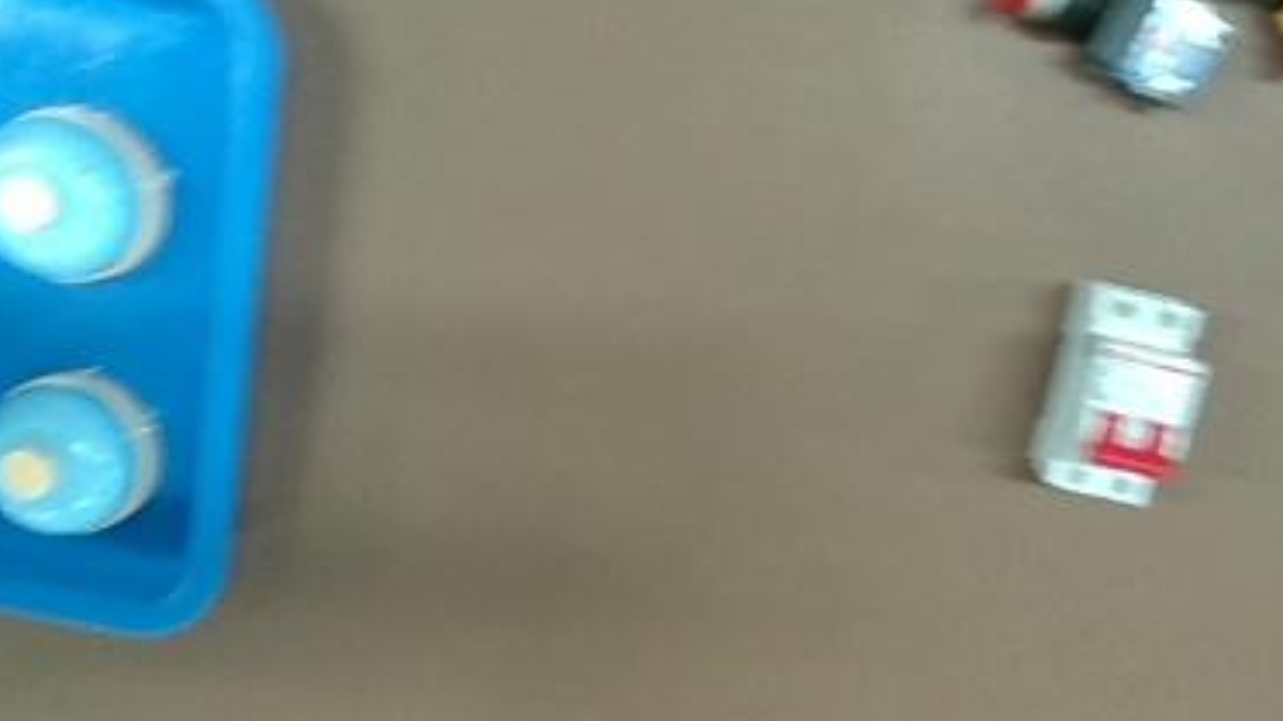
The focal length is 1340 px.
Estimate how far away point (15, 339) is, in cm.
53.0
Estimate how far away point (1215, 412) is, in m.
0.542
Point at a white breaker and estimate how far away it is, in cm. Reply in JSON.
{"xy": [1129, 381], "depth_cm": 47.2}
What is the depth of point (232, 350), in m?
0.502
